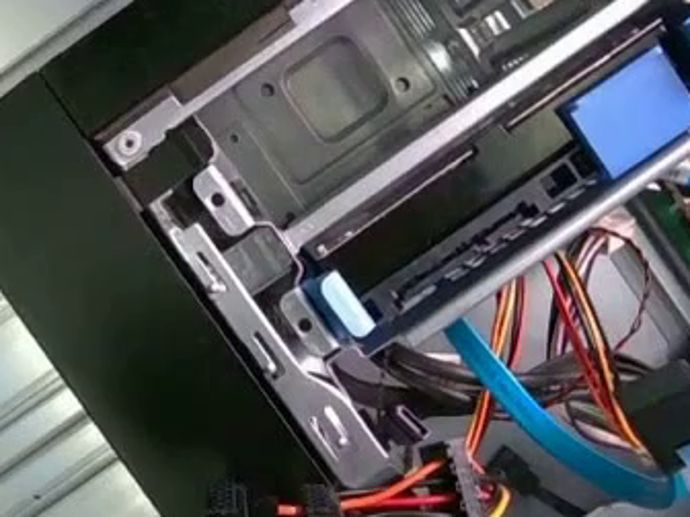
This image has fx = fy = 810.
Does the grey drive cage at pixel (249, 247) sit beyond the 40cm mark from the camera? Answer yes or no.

no

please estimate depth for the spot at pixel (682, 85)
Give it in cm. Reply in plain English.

Around 19.9cm.

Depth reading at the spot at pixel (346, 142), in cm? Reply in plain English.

Looks like 34.6cm.

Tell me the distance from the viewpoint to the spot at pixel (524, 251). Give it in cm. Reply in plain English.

Close to 20.9cm.

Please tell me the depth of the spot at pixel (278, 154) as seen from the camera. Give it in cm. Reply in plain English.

34.3cm, roughly.

